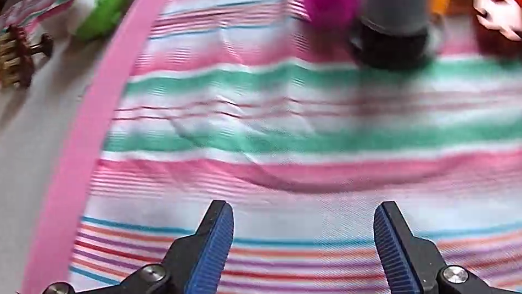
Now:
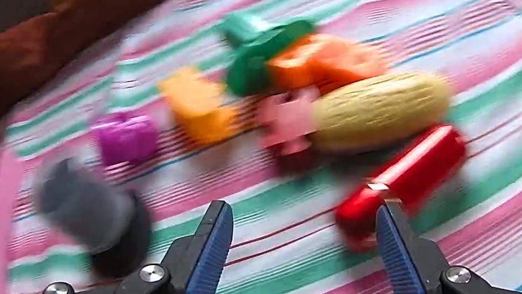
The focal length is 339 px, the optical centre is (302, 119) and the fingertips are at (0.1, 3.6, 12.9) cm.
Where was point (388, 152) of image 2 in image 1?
out of view
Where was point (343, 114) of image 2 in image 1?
out of view
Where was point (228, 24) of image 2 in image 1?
out of view
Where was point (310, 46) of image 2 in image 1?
out of view
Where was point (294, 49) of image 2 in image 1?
out of view
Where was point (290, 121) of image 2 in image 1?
[504, 17]
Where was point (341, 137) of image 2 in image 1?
out of view
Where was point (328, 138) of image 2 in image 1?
out of view
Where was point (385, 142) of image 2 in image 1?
out of view
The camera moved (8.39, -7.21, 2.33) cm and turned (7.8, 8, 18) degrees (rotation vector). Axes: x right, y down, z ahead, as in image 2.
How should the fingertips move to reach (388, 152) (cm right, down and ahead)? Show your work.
In image 1: out of view, so can't triangulate
Estimated depth ≈ 16.7 cm
Right of the camera = (x - centre x) * depth / focal length = (388 - 302) * 16.7 / 339 = 4.2 cm
Down from the camera = (y - centre y) * depth / focal length = (152 - 119) * 16.7 / 339 = 1.6 cm
From the fingertips = (right, down, depth) - fingertips = (4.2, 1.6, 16.7) - (0.1, 3.6, 12.9) = (4.1, -2.0, 3.8) cm
Between the fingers? no
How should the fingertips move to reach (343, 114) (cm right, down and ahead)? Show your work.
In image 1: out of view, so can't triangulate
Estimated depth ≈ 16.0 cm
Right of the camera = (x - centre x) * depth / focal length = (343 - 302) * 16.0 / 339 = 1.9 cm
Down from the camera = (y - centre y) * depth / focal length = (114 - 119) * 16.0 / 339 = -0.2 cm
From the fingertips = (right, down, depth) - fingertips = (1.9, -0.2, 16.0) - (0.1, 3.6, 12.9) = (1.8, -3.8, 3.1) cm
Between the fingers? no
